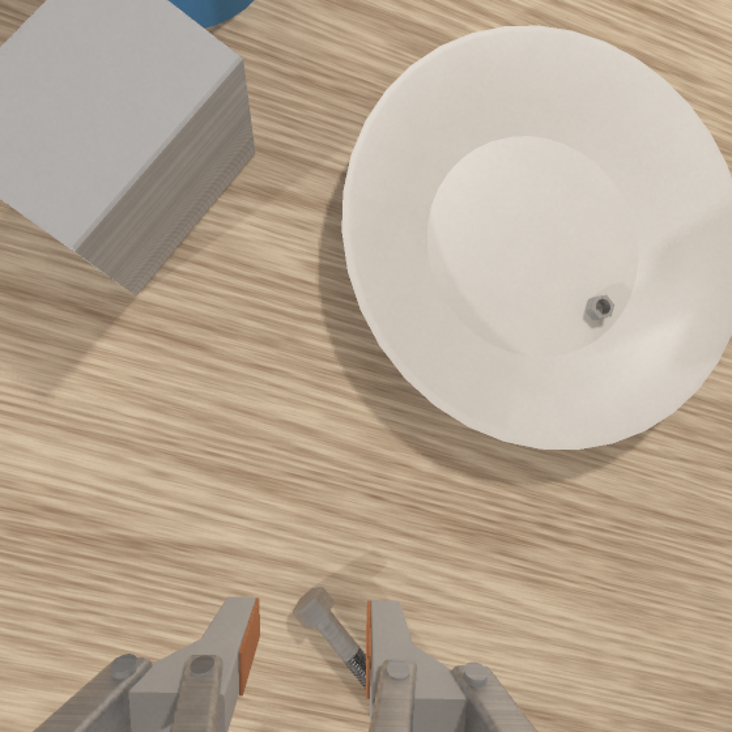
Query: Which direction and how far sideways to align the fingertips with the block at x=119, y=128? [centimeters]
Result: left by 5.6 cm
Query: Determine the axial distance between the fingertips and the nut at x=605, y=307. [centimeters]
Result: 10.5 cm
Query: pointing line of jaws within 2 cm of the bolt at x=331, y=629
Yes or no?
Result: no
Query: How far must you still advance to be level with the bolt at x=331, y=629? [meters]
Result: 0.051 m
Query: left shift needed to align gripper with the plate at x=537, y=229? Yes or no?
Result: no
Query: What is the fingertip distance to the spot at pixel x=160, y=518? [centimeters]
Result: 8.9 cm
